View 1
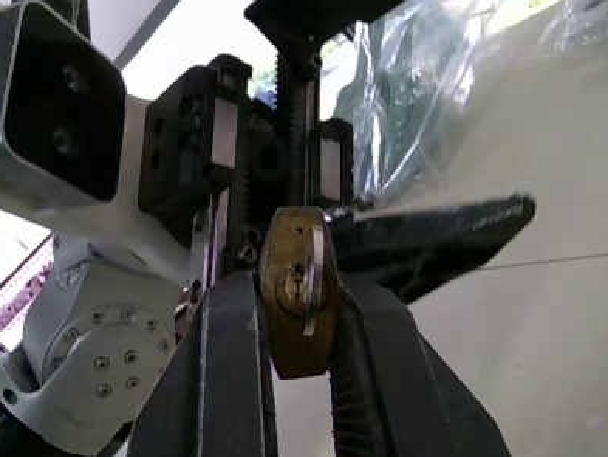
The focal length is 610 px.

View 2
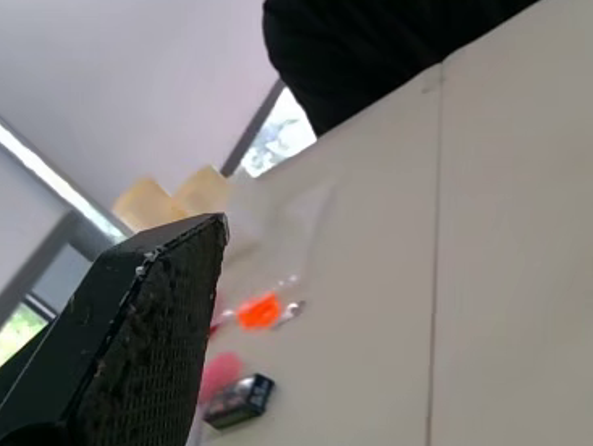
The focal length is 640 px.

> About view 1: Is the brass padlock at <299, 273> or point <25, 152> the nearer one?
I'd say the brass padlock at <299, 273>.
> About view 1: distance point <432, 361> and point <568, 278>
My estimate is 29.3 centimeters.
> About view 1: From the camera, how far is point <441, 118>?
The depth is 56.5 centimeters.
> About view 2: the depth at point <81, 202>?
Looks like 97.9 centimeters.
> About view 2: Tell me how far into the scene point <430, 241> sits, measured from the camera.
About 43.9 centimeters from the camera.
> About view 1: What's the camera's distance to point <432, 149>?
I'd estimate 55.8 centimeters.
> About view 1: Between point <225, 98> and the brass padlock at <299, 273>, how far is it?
I get 8.1 centimeters.
